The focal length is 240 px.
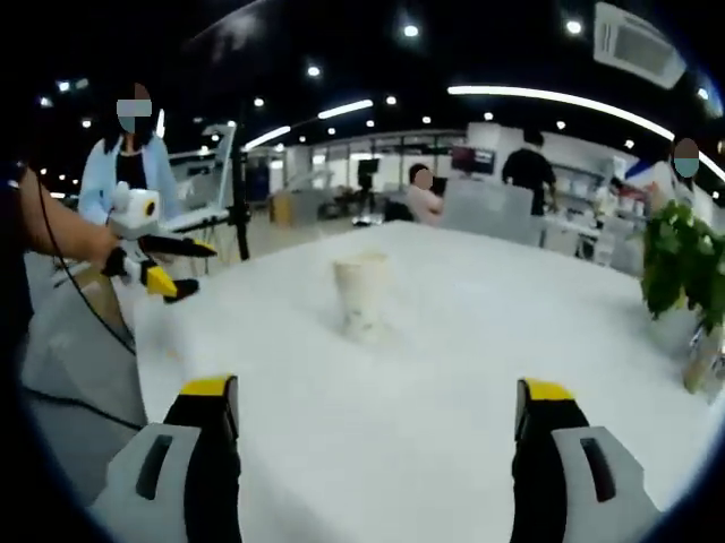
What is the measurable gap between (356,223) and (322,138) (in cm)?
237.9

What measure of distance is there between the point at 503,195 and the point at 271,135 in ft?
19.27

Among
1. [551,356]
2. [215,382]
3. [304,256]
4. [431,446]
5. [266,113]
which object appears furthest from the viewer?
[266,113]

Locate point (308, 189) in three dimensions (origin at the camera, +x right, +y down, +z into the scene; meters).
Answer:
(-1.563, -2.064, 5.361)

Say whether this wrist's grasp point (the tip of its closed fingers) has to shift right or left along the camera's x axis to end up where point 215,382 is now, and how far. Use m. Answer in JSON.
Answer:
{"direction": "left", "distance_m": 0.083}

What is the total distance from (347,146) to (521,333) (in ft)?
19.37

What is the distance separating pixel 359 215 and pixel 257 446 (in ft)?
18.20

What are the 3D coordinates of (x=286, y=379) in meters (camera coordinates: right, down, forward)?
(-0.101, 0.119, 0.244)

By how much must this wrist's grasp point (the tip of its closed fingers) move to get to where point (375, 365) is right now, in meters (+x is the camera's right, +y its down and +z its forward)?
(-0.009, 0.053, 0.146)

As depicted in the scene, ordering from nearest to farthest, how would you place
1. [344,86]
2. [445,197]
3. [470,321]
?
[470,321] → [445,197] → [344,86]

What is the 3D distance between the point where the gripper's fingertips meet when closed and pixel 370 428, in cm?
10.9

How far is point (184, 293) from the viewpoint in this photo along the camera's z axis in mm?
406

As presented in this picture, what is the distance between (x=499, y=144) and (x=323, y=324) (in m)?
5.27

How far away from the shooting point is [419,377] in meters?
0.26

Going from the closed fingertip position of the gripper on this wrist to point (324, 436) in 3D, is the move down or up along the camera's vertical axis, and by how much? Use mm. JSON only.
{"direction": "down", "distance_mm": 90}

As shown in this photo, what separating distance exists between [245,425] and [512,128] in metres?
5.58

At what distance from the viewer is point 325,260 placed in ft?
2.09

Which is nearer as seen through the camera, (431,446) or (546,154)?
(431,446)

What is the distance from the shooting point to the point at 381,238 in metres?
0.88

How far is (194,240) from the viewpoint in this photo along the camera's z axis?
1.027 ft

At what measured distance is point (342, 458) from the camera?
159mm

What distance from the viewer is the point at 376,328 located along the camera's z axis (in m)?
0.32

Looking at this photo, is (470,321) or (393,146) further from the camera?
(393,146)

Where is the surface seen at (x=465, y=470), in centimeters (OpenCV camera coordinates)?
(7.6, 16.4, 14.1)

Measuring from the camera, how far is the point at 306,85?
305.8cm

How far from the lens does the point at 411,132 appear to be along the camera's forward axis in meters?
5.04
